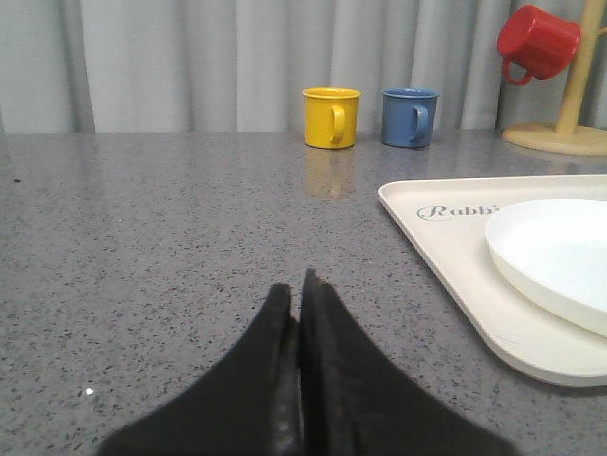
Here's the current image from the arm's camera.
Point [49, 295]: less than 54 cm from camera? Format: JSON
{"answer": true}
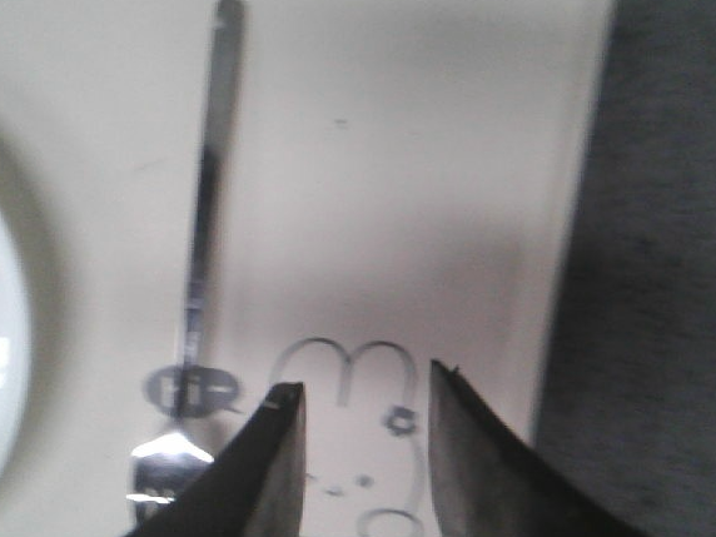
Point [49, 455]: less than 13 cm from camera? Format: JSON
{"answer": false}
